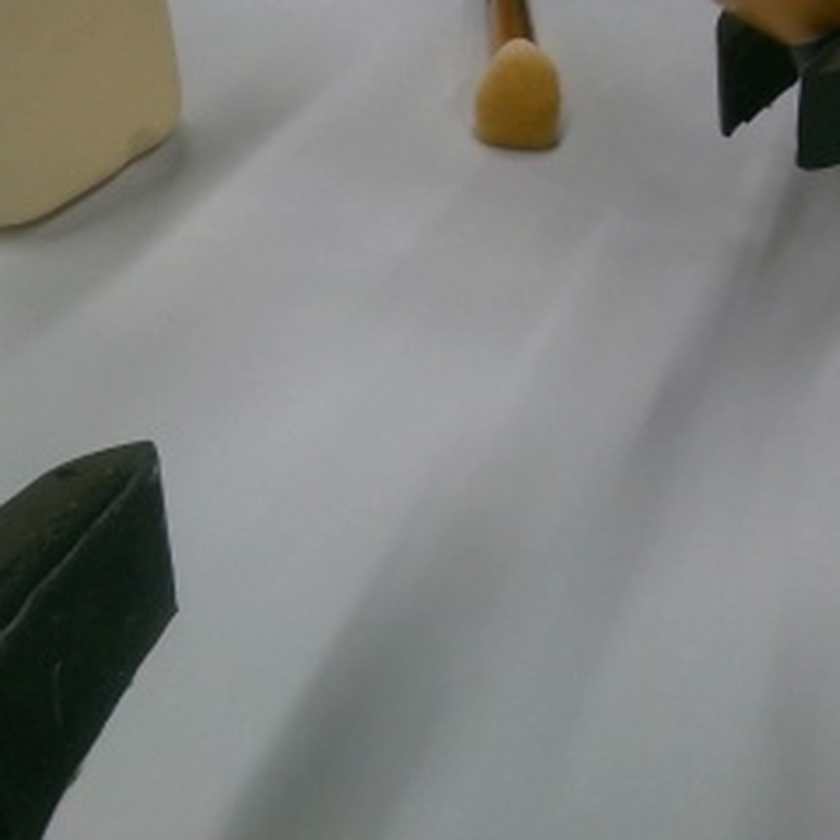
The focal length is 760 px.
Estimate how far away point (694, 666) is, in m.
0.170
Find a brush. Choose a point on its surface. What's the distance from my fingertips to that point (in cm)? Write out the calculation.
Where the fingertips would meet: at (510, 471), depth: about 11.4 cm
Brush: at (519, 96), depth: about 25.3 cm
Ahead = object depth - fingertip depth = 25.3 - 11.4 = 13.9 cm
Right of the fingertips: about 1.5 cm
Down from the fingertips: about -11.6 cm
Distance = sqrt(ahead^2 + right^2 + down^2) = sqrt(13.9^2 + 1.5^2 + (-11.6)^2) = 18.2 cm
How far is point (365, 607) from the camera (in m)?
0.169
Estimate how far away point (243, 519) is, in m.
0.176
